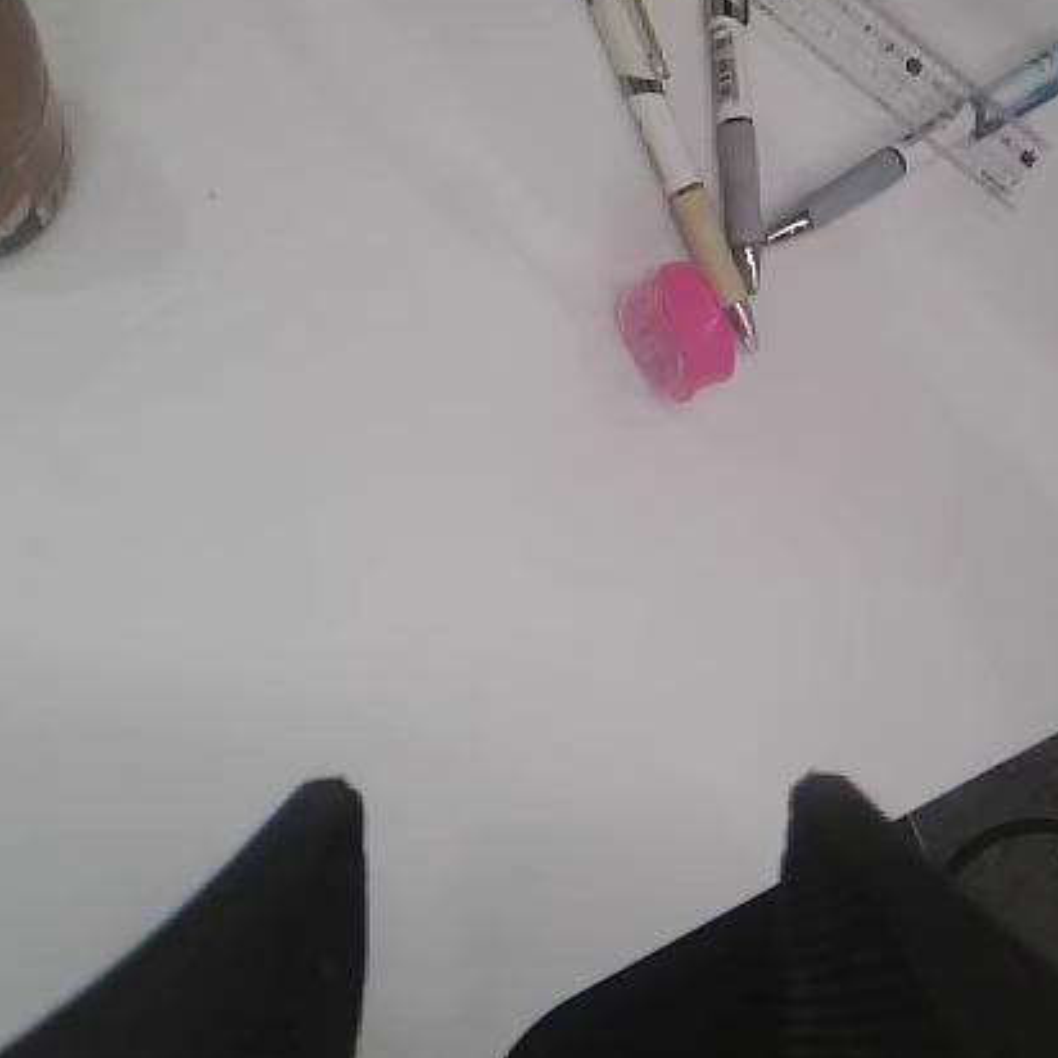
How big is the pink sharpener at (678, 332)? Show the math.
Actual span ≈ 3.6 cm
Edges: (648, 276), (706, 385)
Apparent span = √((706 - 648)² + (385 - 276)²) = 123 px
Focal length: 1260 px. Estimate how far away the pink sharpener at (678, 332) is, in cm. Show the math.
Distance from the camera = focal length · actual span / apparent span = 1260 · 3.6 / 123 = 36.9 cm
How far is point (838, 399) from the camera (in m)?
0.41
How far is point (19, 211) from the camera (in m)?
0.33
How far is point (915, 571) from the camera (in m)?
0.41
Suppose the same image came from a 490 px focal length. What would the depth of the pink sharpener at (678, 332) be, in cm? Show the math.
Distance from the camera = focal length · actual span / apparent span = 490 · 3.6 / 123 = 14.3 cm
